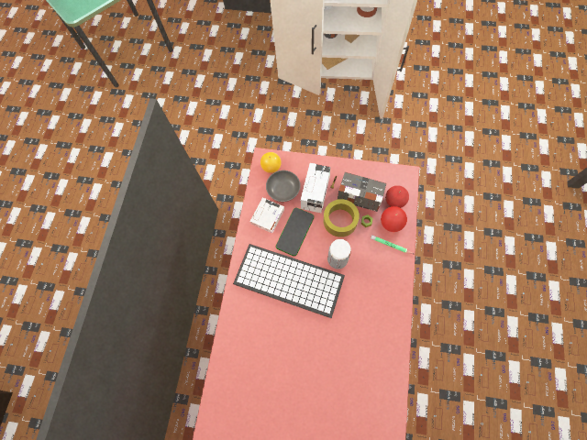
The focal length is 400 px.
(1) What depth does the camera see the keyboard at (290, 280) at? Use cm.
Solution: 115.8
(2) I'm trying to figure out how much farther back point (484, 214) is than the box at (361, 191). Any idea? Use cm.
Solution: 74.9
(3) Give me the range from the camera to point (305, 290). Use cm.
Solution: 114.7
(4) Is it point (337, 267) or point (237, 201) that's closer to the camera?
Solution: point (337, 267)
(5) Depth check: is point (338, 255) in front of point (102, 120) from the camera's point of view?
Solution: yes
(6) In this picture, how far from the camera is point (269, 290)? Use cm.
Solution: 115.1
